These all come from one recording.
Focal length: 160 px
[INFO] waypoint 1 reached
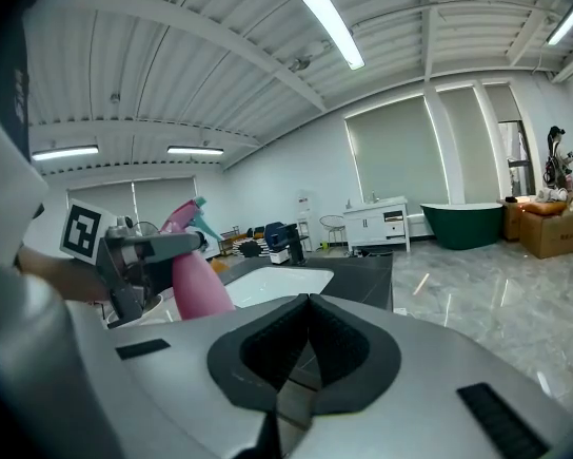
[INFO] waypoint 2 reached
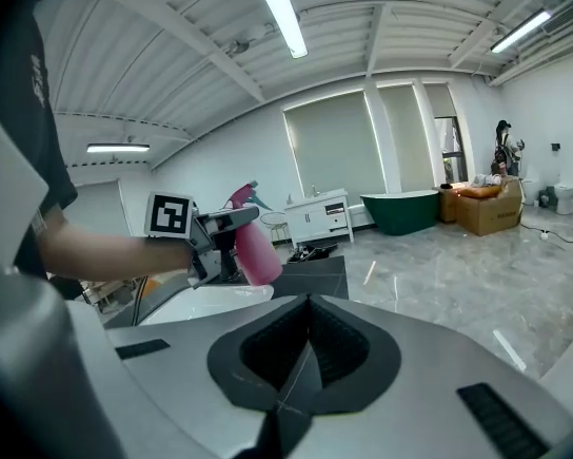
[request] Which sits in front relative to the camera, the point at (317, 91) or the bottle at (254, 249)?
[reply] The bottle at (254, 249) is in front.
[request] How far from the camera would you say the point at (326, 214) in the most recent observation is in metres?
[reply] Looks like 2.41 m.
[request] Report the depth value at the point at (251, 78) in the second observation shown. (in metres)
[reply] Depth: 1.89 m.
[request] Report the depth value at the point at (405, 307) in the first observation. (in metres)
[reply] Depth: 1.10 m.
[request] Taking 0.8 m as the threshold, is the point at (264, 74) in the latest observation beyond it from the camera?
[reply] Yep.
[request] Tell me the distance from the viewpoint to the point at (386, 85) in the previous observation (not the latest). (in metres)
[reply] Roughly 1.72 m from the viewpoint.
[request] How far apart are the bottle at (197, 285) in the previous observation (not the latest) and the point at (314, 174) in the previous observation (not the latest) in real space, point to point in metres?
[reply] Close to 3.38 m.
